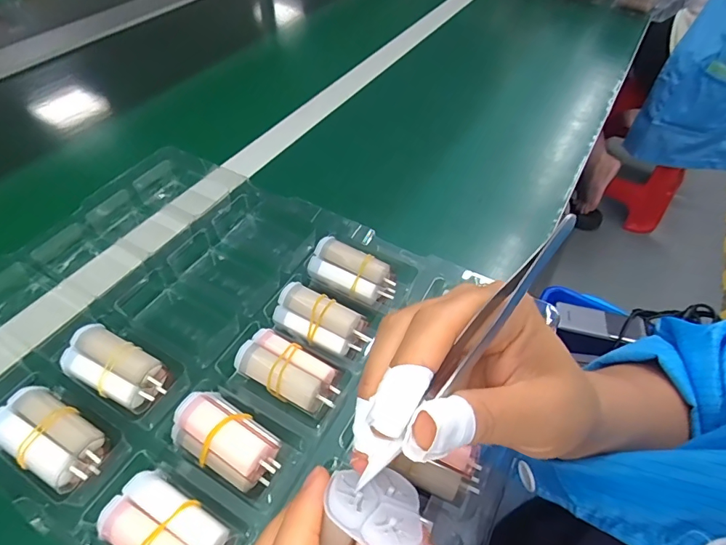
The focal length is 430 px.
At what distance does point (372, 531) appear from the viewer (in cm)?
14.6

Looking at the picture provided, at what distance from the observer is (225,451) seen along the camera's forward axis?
24.9 cm

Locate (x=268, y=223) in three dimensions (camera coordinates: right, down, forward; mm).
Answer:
(-89, -46, 405)

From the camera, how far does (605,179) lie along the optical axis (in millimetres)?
1467

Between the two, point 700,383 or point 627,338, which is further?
point 627,338

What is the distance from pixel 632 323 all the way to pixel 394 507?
62.7cm

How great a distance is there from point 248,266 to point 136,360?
0.123 m

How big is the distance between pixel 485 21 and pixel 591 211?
89.3 cm

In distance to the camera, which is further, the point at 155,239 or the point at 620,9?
the point at 620,9

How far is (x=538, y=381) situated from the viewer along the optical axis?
0.563 ft

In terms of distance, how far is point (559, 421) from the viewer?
16.3cm

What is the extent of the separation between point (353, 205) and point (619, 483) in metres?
1.147

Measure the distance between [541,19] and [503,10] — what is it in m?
0.079

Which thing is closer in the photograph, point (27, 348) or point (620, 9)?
point (27, 348)

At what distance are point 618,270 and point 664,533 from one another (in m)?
1.721

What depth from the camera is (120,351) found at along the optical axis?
0.945 ft

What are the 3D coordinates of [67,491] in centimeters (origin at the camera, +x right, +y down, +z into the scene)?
(-16.8, 12.4, 24.3)

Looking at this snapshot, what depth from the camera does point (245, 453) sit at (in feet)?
0.822

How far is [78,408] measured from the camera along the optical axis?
0.271 metres

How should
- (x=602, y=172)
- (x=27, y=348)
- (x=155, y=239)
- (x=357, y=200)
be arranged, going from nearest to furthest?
(x=27, y=348), (x=155, y=239), (x=357, y=200), (x=602, y=172)

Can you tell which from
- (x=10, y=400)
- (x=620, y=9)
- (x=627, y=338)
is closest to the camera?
(x=10, y=400)

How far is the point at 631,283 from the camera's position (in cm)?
171.2

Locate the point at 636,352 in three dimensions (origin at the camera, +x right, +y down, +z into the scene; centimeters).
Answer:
(17.9, 5.2, 28.8)
